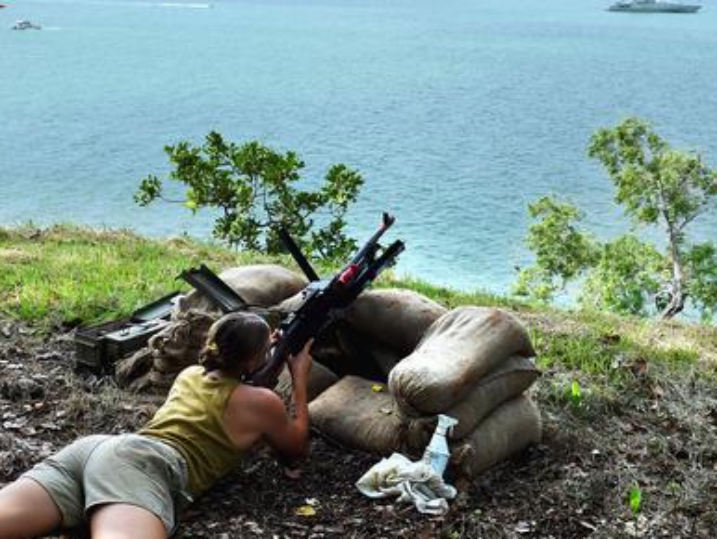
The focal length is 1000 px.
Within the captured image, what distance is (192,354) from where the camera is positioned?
21.8ft

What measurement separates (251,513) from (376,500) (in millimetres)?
706

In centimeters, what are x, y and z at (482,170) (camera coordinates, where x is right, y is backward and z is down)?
(656, -5365, -526)

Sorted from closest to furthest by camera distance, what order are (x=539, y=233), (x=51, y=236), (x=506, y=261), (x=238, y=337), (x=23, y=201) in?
(x=238, y=337)
(x=51, y=236)
(x=539, y=233)
(x=506, y=261)
(x=23, y=201)

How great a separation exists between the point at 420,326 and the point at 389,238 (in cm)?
2905

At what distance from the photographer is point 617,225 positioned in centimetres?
4167

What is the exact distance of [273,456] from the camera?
6.03m

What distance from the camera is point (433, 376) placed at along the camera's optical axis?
5.73 m

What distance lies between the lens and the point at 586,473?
5989mm

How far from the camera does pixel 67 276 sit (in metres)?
10.3

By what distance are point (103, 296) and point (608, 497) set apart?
5322 millimetres

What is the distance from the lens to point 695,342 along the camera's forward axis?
946 cm

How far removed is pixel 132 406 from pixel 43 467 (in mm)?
1761

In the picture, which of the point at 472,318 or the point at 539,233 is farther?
the point at 539,233

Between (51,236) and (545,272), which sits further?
(545,272)

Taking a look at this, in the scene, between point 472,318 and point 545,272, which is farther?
point 545,272

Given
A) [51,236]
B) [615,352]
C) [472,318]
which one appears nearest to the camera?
[472,318]

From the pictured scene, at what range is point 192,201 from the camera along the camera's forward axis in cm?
1564

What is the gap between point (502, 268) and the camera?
3479 cm

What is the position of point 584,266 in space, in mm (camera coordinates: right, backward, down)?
(6463, -28865, -66)

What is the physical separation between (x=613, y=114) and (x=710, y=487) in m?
69.5

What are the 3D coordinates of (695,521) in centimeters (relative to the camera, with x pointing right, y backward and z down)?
(186, -552, 139)

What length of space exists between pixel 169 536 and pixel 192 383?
86 centimetres
